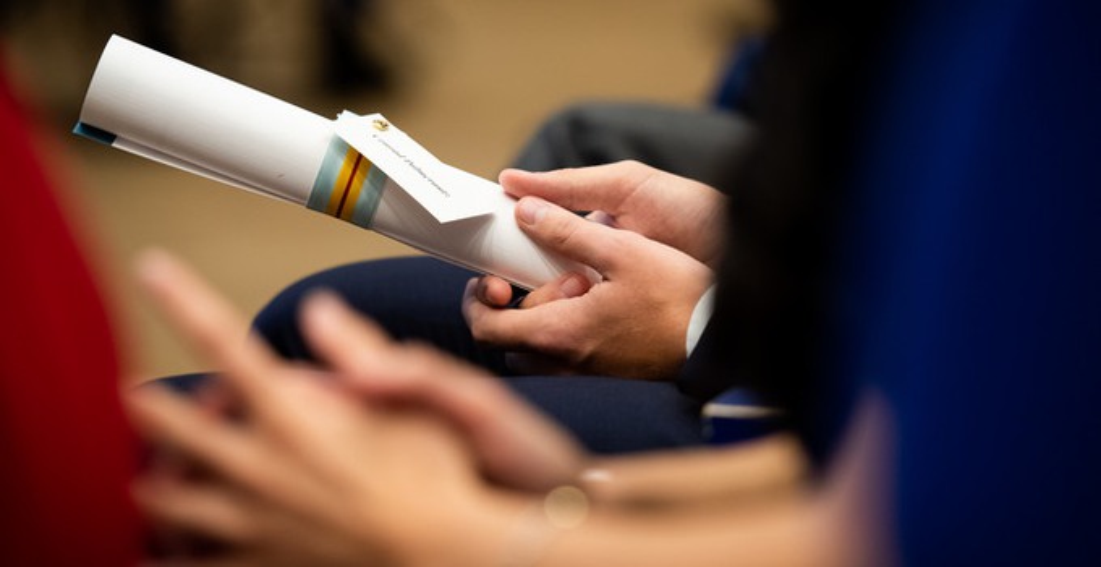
the white rolled paper width, estimated	4.9 centimeters
the white rolled paper depth (from camera)	109.3 centimeters
range the white shirt cuff at column 700, row 319 to the white rolled paper at column 290, row 157	24.6 centimeters
